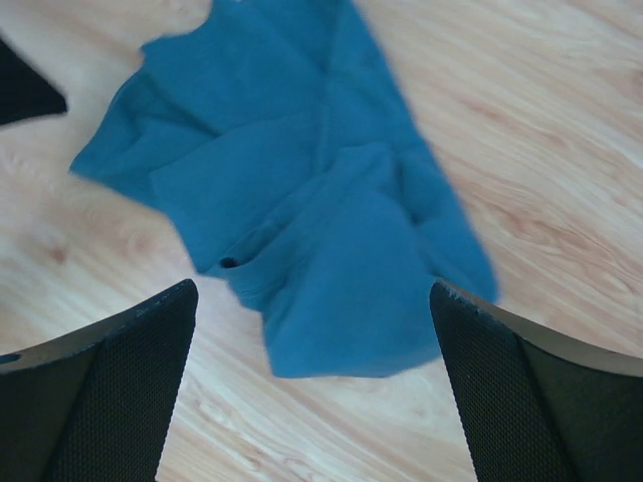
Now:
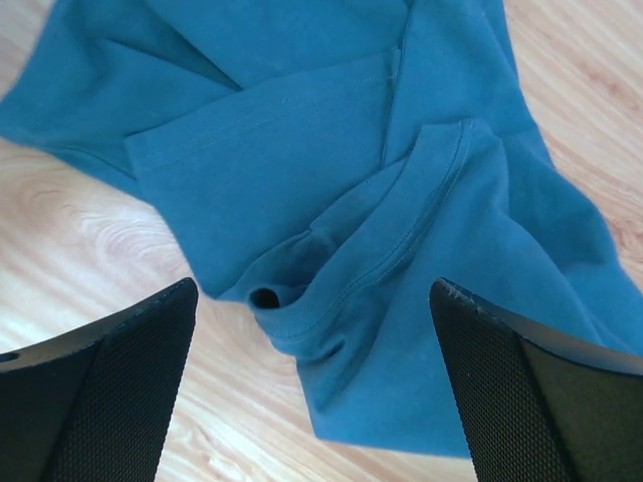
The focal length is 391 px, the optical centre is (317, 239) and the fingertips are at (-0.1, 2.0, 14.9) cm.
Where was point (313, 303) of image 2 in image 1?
[264, 269]
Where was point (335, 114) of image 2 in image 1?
[279, 147]
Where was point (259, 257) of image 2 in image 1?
[233, 244]
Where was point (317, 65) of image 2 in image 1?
[270, 118]
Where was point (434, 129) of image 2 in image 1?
[348, 150]
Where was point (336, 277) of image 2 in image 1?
[280, 251]
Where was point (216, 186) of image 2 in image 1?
[204, 197]
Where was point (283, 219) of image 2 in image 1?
[247, 216]
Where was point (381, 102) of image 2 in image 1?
[311, 137]
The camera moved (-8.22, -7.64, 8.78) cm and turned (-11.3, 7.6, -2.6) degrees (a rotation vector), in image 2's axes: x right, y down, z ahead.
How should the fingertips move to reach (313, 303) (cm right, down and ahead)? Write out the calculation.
Match in image 1: (264, 269)
Lens distortion: small
With the camera's turn undone = (264, 269) rotated by (11.3, -7.6, 2.6) degrees = (210, 188)
Disparity in y = 188 - 303 = -115 px
Pixels from centre = 188 - 239 = -51 px
Depth = (focal length · move down - pixels from centre · move ahead) / disparity = (391 · (-7.64) - (-51) · 8.78) / (-115) = (-2987.24 - (-447.78)) / (-115) = -2539.46 / (-115) = 22.1 cm
Right of the camera = (x - centre x) · depth / focal length = (313 - 317) · 22.1 / 391 = -0.2 cm
Down from the camera = (y - centre y) · depth / focal length = (303 - 239) · 22.1 / 391 = 3.6 cm
Offset = (right, down, depth) - fingertips = (-0.2, 3.6, 22.1) - (-0.1, 2.0, 14.9) = (-0.1, 1.6, 7.2) cm
Is that point where the fingertips would close? no
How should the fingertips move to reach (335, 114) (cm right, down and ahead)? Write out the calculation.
Match in image 1: (279, 147)
Lens distortion: small
With the camera's turn undone = (279, 147) rotated by (11.3, -7.6, 2.6) degrees = (227, 54)
Disparity in x = 227 - 335 = -108 px
Pixels from centre = 227 - 317 = -90 px
Depth = (focal length · move right - pixels from centre · move ahead) / disparity = (391 · (-8.22) - (-90) · 8.78) / (-108) = (-3214.02 - (-790.2)) / (-108) = -2423.82 / (-108) = 22.4 cm
Right of the camera = (x - centre x) · depth / focal length = (335 - 317) · 22.4 / 391 = 1.0 cm
Down from the camera = (y - centre y) · depth / focal length = (114 - 239) · 22.4 / 391 = -7.2 cm
Offset = (right, down, depth) - fingertips = (1.0, -7.2, 22.4) - (-0.1, 2.0, 14.9) = (1.1, -9.2, 7.5) cm
Is that point where the fingertips would close? no
